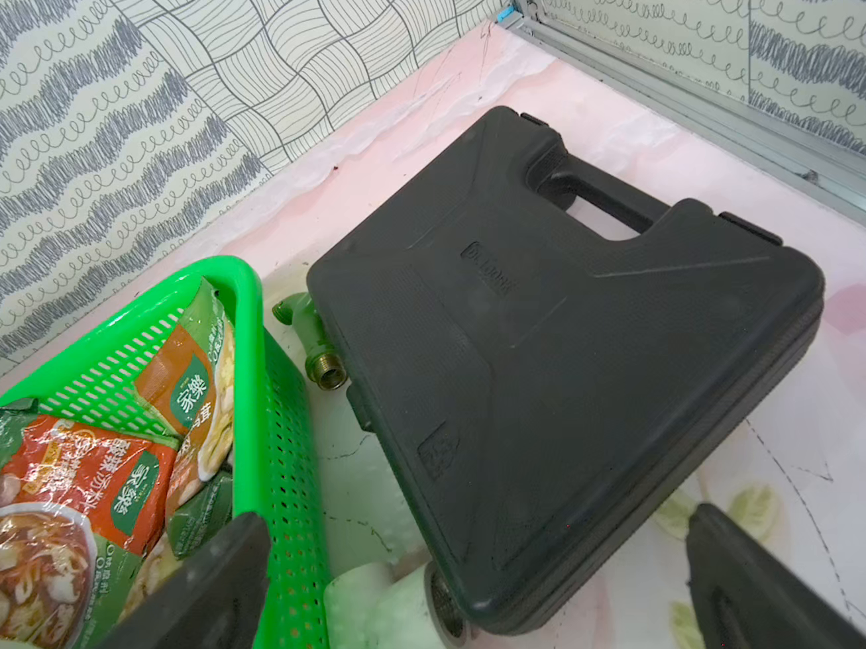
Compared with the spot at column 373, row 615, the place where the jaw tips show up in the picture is higher.
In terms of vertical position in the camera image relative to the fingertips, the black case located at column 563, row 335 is further up.
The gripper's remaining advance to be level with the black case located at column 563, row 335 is 10 cm.
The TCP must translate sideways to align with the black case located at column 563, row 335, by 4 cm to the right.
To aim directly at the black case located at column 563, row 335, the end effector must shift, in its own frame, down.
